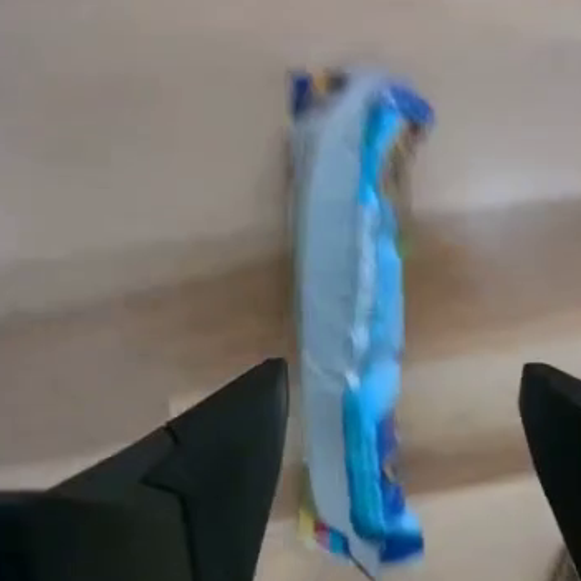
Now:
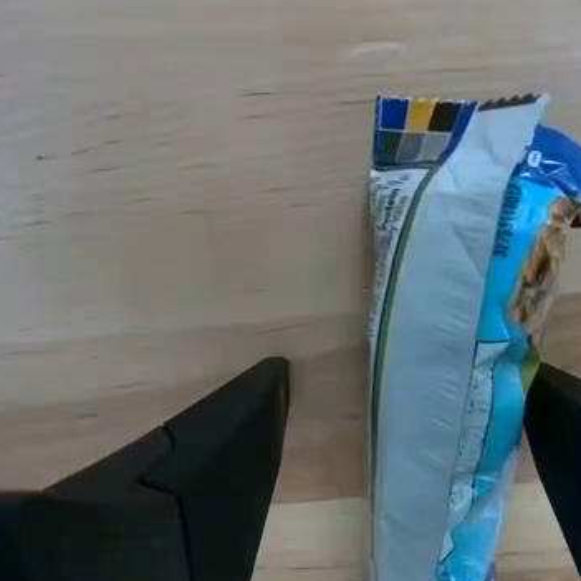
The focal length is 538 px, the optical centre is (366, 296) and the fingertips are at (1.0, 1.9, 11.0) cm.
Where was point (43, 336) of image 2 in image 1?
[47, 253]
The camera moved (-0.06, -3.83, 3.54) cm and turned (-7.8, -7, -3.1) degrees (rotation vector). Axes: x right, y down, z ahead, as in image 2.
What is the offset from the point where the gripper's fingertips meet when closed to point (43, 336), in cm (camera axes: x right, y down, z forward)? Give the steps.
In image 1: (47, 253)
Lens distortion: small
Without the rotation = (47, 253) rotated by (7.8, 7, 3.1) degrees = (129, 168)
Disparity in y = 168 - 336 = -168 px
Pixels from centre = 168 - 296 = -128 px
Depth = (focal length × move down - pixels from centre × move ahead) / disparity = (538 × (-3.83) - (-128) × 3.54) / (-168) = (-2060.54 - (-453.12)) / (-168) = -1607.42 / (-168) = 9.6 cm
Right of the camera = (x - centre x) × depth / focal length = (43 - 366) × 9.6 / 538 = -5.8 cm
Down from the camera = (y - centre y) × depth / focal length = (336 - 296) × 9.6 / 538 = 0.7 cm
Offset = (right, down, depth) - fingertips = (-5.8, 0.7, 9.6) - (1.0, 1.9, 11.0) = (-6.8, -1.2, -1.4) cm
Would the fingertips close on that exact spot? no
